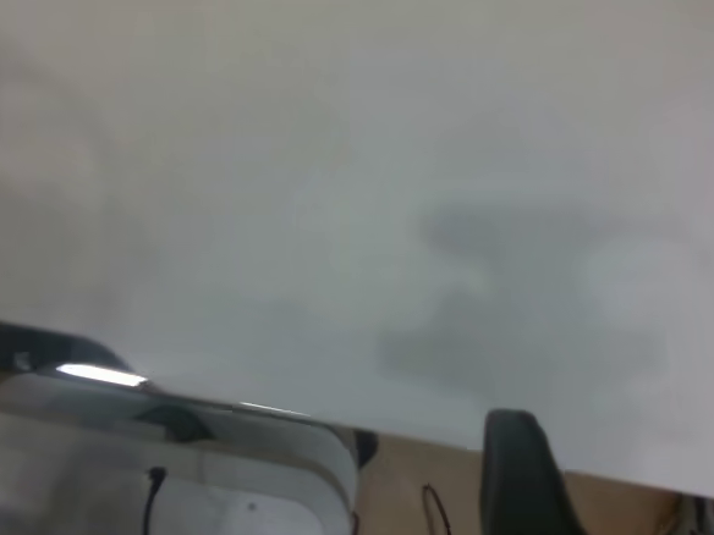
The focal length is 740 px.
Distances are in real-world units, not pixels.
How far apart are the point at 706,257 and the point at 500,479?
38.8 cm

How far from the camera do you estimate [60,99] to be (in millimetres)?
452

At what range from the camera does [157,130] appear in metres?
0.451

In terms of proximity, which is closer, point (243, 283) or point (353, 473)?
point (243, 283)

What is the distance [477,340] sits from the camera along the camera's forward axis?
44.9 centimetres

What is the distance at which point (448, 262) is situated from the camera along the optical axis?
0.447m

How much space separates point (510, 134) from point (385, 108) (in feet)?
0.247

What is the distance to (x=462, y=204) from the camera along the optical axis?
1.462 ft

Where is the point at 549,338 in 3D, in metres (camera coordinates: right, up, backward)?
(0.115, -0.043, -0.447)

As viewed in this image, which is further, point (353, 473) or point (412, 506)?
point (412, 506)

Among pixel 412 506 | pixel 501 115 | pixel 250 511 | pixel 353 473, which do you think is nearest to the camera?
pixel 501 115

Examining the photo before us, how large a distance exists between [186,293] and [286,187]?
3.54 inches

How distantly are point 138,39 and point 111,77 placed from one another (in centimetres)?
2.8

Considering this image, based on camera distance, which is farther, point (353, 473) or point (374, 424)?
point (353, 473)

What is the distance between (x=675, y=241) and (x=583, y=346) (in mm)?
81

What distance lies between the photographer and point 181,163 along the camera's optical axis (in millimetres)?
451

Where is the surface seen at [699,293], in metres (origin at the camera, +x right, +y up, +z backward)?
(0.200, -0.015, -0.442)

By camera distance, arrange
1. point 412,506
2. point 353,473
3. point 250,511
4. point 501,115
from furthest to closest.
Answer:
point 412,506 > point 353,473 > point 250,511 > point 501,115

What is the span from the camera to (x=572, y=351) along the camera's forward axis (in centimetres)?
44.7

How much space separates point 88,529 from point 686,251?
0.659 meters

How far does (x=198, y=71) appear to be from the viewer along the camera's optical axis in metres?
0.448

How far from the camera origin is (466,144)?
1.457 feet

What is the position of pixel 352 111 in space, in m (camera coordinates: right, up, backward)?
(-0.003, 0.093, -0.446)
